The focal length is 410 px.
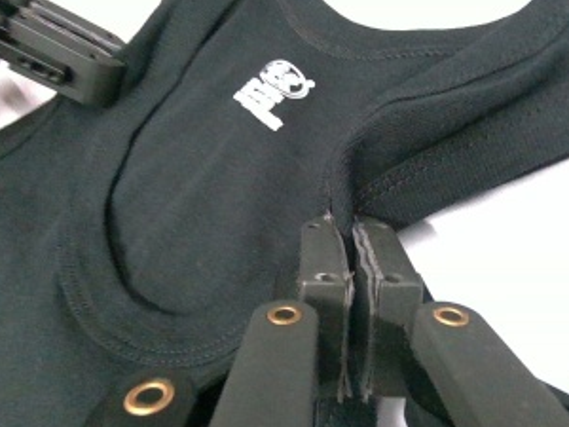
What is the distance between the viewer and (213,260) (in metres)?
0.111

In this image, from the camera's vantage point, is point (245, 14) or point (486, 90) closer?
point (486, 90)

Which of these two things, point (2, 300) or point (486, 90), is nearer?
point (486, 90)

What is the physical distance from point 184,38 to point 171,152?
2.21 inches

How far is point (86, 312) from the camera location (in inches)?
4.64

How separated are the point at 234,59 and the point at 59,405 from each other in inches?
5.09

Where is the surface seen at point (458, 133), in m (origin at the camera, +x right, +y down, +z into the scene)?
(0.041, -0.019, 0.095)

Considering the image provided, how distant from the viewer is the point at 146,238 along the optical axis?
0.132m

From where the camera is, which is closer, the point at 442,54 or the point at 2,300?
the point at 442,54

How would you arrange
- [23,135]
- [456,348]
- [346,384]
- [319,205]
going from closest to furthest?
[456,348], [346,384], [319,205], [23,135]

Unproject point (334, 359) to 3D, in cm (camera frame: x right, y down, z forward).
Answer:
(1.0, 2.9, 8.0)

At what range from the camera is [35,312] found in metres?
0.126

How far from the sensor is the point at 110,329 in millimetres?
110

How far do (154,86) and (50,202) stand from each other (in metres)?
0.064

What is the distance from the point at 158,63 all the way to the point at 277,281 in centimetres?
12.9

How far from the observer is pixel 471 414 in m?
0.048

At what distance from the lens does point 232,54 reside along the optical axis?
0.545 ft

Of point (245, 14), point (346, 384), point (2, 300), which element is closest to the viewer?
point (346, 384)

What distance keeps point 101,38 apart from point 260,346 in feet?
0.540

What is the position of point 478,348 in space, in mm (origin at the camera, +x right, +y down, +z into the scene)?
(28, 20, 59)

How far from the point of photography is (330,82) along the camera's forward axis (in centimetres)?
12.9

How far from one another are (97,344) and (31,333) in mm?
27

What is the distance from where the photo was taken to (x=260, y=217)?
114 millimetres
